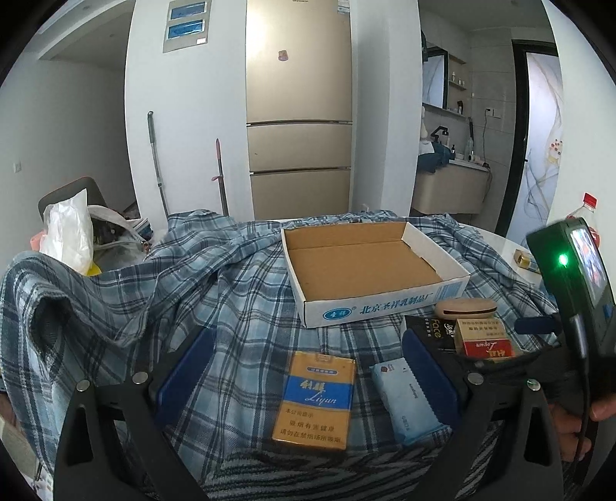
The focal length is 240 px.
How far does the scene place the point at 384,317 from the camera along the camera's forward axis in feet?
0.890

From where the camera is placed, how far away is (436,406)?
0.068 metres

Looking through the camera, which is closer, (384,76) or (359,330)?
(359,330)

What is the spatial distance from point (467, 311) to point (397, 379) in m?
0.112

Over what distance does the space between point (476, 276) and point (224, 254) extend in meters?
0.419

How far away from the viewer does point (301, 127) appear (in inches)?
39.82

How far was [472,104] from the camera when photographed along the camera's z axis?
145.2 centimetres

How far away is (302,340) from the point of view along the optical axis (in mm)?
242

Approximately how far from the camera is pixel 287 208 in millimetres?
1218

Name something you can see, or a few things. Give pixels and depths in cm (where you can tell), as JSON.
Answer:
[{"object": "red-and-gold Liyun pack", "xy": [485, 341], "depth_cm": 16.7}, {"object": "light blue tissue pack", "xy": [404, 397], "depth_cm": 15.5}, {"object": "empty cardboard tray", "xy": [385, 308], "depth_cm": 25.8}, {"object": "tan round case", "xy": [466, 307], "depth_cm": 21.5}, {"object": "white plastic bag", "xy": [69, 231]}, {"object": "blue plaid cloth", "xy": [216, 285], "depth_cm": 31.1}]

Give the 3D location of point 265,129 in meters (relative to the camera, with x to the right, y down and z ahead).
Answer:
(-0.201, -0.615, 0.982)

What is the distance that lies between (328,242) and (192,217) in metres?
0.270

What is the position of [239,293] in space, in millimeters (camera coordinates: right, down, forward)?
(-93, 46, 308)

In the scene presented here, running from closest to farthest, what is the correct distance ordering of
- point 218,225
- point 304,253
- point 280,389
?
point 280,389, point 304,253, point 218,225

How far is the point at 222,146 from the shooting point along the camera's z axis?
1397mm

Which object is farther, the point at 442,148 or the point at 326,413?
the point at 442,148

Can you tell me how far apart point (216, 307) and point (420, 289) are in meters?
0.250

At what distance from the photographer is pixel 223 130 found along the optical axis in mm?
1339
